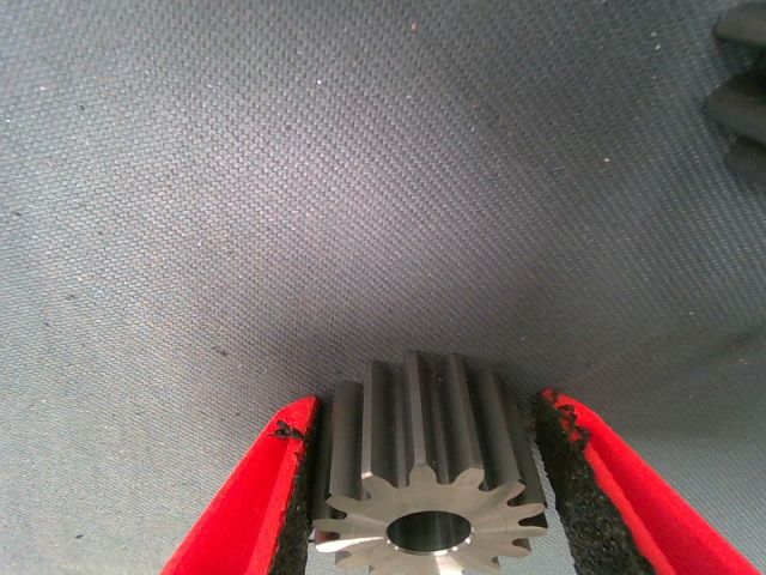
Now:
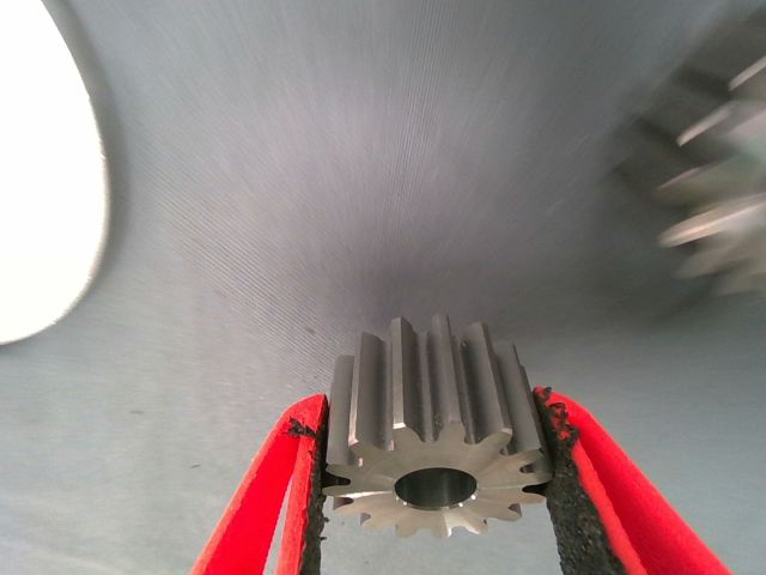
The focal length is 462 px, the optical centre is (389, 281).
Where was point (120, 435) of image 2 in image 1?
out of view
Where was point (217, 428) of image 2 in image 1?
[103, 485]
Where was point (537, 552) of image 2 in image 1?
out of view
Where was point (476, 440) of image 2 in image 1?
moved
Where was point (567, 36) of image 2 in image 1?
out of view
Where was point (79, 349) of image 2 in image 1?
out of view
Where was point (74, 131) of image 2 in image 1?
out of view
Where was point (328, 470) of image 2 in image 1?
on the gripper
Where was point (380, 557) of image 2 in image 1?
out of view
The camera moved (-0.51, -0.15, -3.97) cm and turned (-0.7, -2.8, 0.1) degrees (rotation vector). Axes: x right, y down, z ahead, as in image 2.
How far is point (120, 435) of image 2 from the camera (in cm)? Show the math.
In image 1: out of view, so can't triangulate
Depth ≈ 15.2 cm
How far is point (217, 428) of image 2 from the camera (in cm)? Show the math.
In image 1: (103, 485)
Lens distortion: small
Corrected for the turn = (103, 485) rotated by (0.7, 2.8, -0.1) degrees = (135, 473)
Parallax in x = 135 − 217 = -82 px
Pixels from centre = 135 − 389 = -254 px
Depth = (focal length × move right − pixels from centre × move ahead) ÷ parallax = (462 × (-0.51) − (-254) × (-3.97)) ÷ (-82) = (-235.62 − 1008.38) ÷ (-82) = -1244 ÷ (-82) = 15.2 cm
